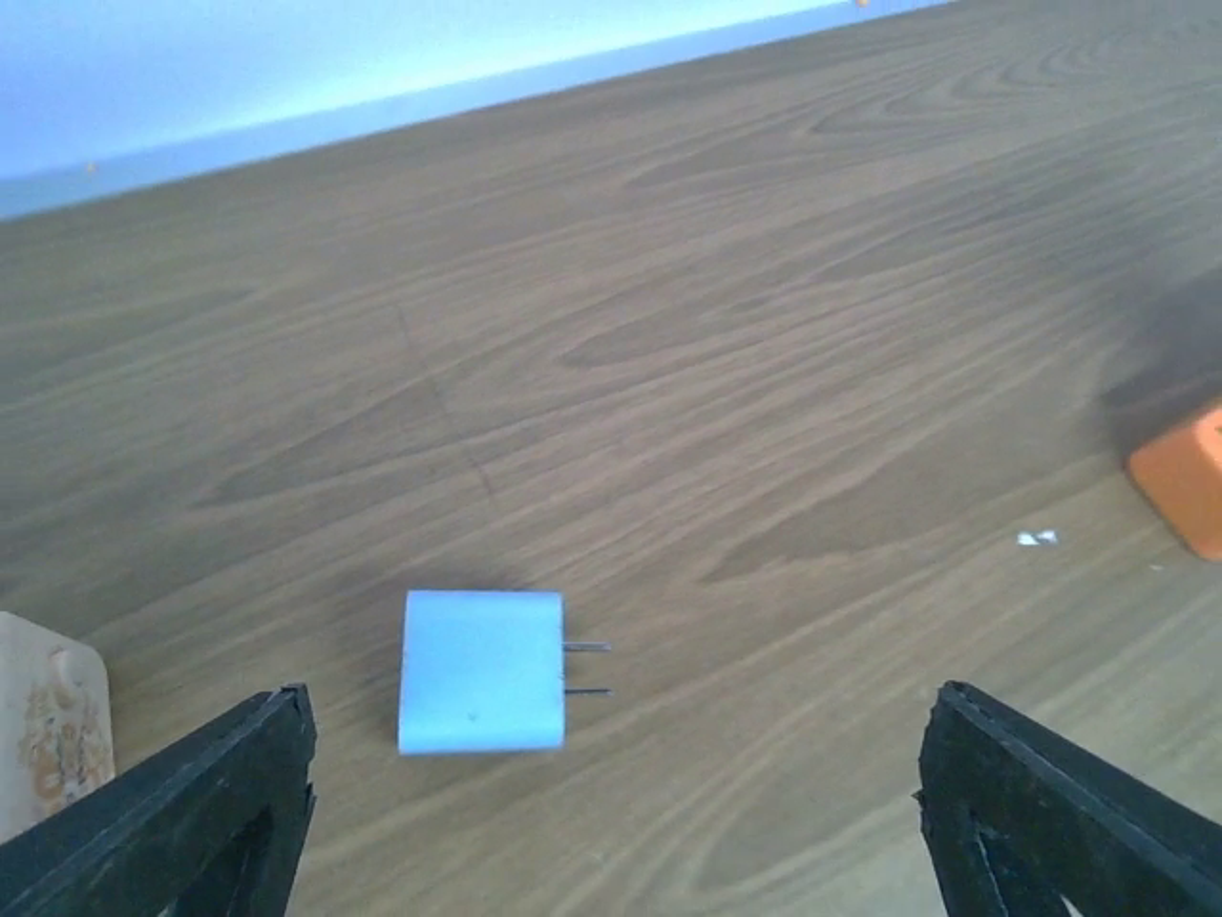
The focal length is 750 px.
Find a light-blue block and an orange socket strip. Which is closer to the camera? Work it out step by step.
Light-blue block: pixel (482, 688), depth ≈ 19.3 cm
Orange socket strip: pixel (1177, 469), depth ≈ 27.7 cm
Compare the depths: 19.3 < 27.7
Answer: light-blue block
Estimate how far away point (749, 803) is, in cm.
21.9
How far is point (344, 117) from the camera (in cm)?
30.4
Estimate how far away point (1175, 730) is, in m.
0.252
